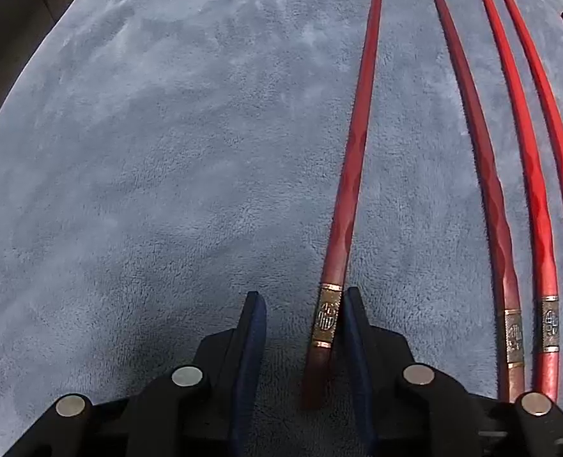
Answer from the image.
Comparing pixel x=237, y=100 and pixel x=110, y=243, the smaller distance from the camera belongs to pixel x=110, y=243.
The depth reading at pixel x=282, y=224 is five inches.
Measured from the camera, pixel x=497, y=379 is four inches away.
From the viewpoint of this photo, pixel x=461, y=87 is six inches away.
